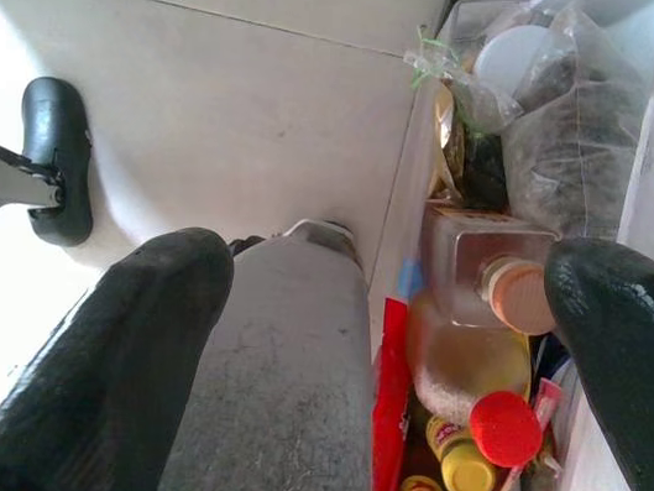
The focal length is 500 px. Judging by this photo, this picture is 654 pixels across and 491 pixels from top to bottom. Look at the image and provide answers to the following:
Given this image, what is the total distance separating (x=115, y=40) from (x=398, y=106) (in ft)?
1.13

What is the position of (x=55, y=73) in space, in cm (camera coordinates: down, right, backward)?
(-20.6, -32.5, -59.3)

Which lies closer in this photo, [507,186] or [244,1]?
[507,186]

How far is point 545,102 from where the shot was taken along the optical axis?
355 mm

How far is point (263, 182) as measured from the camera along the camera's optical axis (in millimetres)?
614

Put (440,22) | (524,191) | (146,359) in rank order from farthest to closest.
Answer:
(440,22) → (524,191) → (146,359)

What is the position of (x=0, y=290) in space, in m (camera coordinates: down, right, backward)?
(0.056, -0.412, -0.644)

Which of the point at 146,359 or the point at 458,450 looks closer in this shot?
the point at 146,359

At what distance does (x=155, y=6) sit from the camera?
1.886ft

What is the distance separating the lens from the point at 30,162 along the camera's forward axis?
0.57m

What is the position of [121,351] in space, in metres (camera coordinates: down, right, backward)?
(0.013, -0.025, -0.063)

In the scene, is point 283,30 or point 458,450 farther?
point 283,30

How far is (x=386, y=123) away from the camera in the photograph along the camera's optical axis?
59.5cm

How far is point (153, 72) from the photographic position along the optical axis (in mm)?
589

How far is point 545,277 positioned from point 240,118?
543 mm

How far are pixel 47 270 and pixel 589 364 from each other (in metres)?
0.68

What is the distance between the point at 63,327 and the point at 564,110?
1.145ft

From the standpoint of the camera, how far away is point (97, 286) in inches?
2.86

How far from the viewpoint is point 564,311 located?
0.09 meters

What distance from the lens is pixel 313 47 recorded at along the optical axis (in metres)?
0.58

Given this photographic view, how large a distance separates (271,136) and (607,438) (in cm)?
55.8

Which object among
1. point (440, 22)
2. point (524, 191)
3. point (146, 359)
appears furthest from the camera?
point (440, 22)

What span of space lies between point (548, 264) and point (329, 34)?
1.772ft
